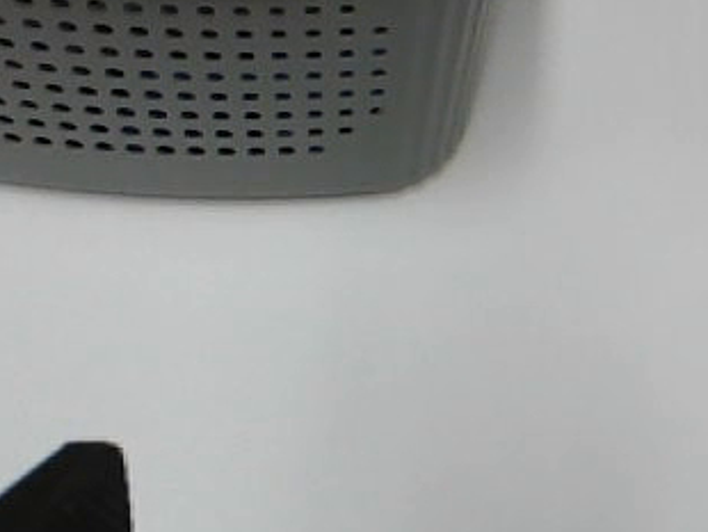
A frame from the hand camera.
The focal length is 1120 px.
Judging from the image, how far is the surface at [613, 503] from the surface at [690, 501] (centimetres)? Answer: ~2.6 centimetres
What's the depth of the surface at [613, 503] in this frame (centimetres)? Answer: About 37.0 centimetres from the camera.
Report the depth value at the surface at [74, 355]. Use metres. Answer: Somewhere near 0.397 metres.
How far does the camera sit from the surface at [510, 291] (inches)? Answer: Looks like 16.2 inches.
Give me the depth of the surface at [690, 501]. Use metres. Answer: It's 0.371 metres away.
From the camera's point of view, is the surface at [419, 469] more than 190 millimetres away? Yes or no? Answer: Yes
